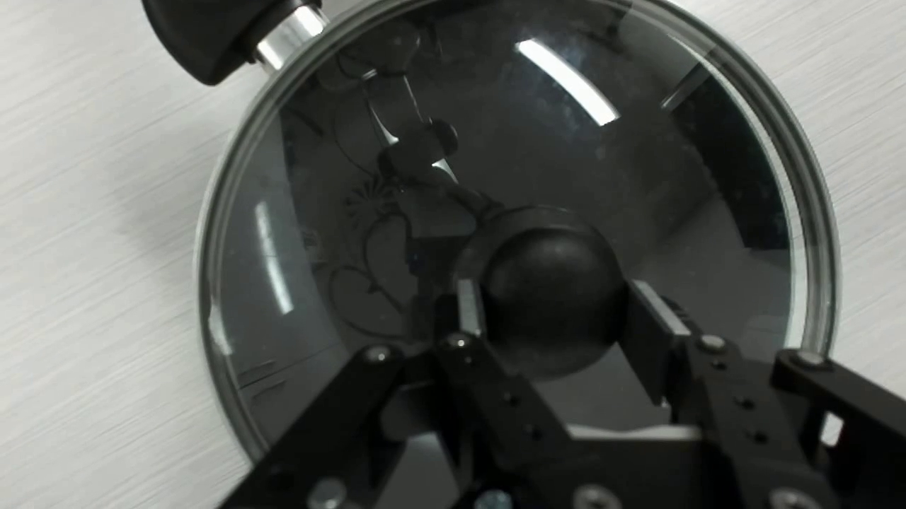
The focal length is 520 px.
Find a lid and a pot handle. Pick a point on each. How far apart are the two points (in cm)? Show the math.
Lid: at (457, 112), depth ≈ 20.8 cm
Pot handle: at (212, 32), depth ≈ 20.4 cm
Gap across the image ≈ 10.1 cm
Depth gap = 20.8 − 20.4 = 0.4 cm
Distance = √(gap across the image² + depth gap²) = √(10.1² + 0.4²) = 10.1 cm
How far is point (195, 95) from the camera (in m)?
0.30
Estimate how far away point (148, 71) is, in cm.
30.2
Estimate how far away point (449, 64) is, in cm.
20.6
